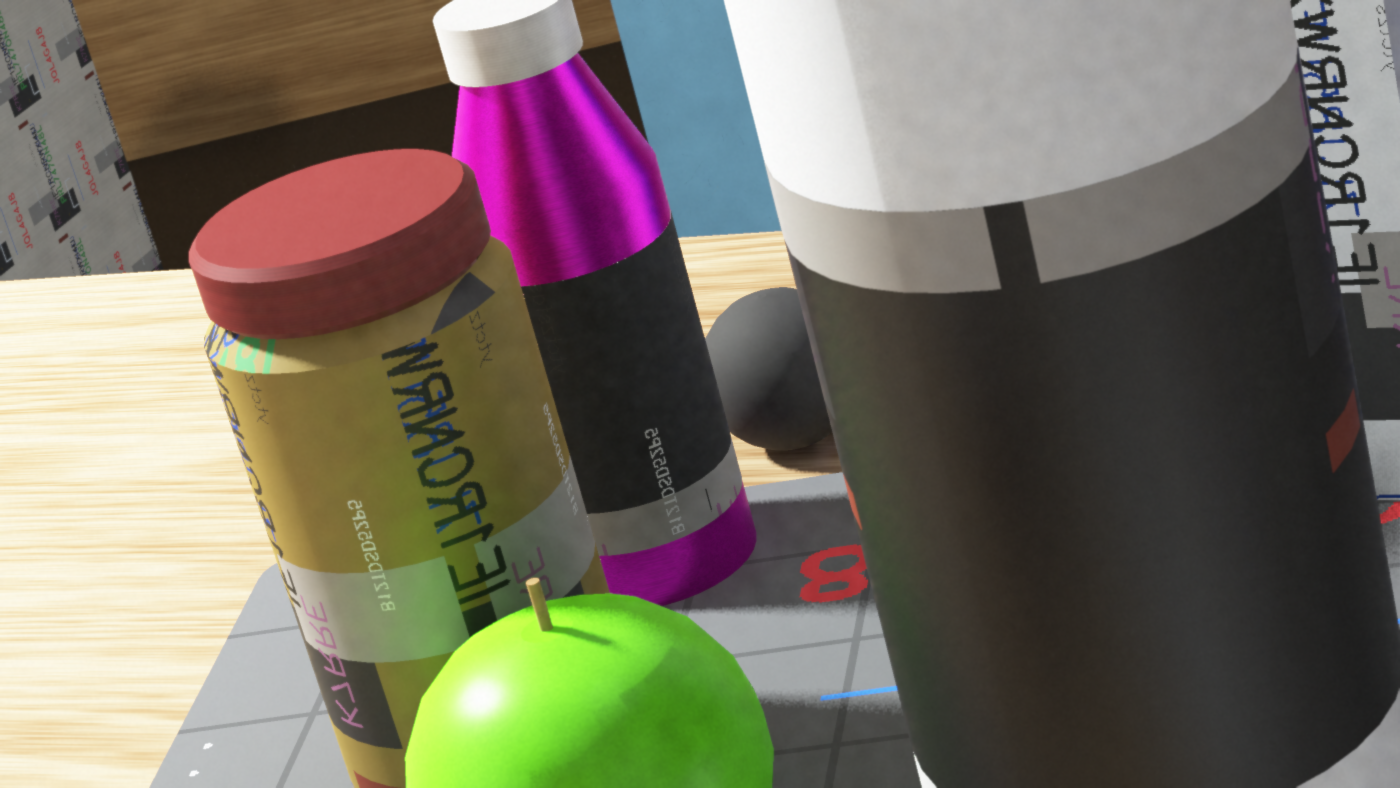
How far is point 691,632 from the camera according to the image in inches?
23.63

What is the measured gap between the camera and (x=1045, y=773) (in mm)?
533

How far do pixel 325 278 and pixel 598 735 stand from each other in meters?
0.101

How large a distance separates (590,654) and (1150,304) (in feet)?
0.467

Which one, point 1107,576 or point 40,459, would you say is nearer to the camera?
point 1107,576

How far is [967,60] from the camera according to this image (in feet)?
1.562

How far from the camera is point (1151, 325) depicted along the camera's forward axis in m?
0.495

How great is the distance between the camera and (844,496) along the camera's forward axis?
757mm

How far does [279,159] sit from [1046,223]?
3.489 metres

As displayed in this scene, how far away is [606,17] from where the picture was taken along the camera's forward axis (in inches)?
157.51

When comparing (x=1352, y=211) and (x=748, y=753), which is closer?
(x=748, y=753)

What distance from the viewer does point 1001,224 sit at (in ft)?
1.599

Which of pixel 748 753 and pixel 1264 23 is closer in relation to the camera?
pixel 1264 23

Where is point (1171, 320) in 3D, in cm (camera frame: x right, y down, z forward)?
(7.3, -1.1, 49.5)

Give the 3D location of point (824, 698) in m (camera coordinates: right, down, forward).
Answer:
(0.026, 0.064, 0.676)

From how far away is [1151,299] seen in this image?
1.617 feet

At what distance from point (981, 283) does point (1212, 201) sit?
0.037 metres
